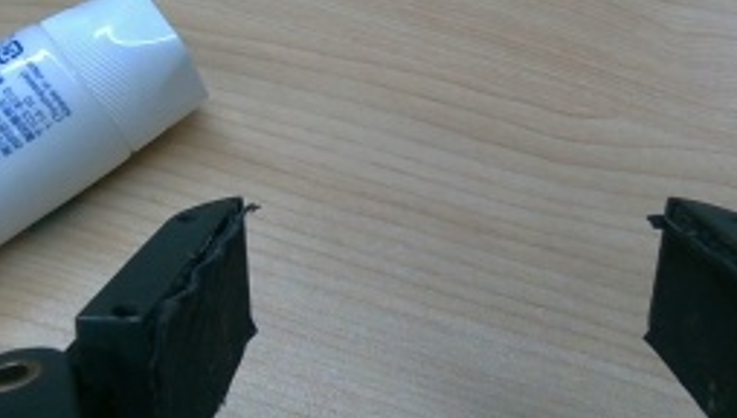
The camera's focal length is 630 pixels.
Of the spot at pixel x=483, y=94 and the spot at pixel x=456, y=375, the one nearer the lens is the spot at pixel x=456, y=375.
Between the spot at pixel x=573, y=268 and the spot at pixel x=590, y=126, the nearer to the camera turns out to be the spot at pixel x=573, y=268.
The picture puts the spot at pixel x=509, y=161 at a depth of 17.6 cm.
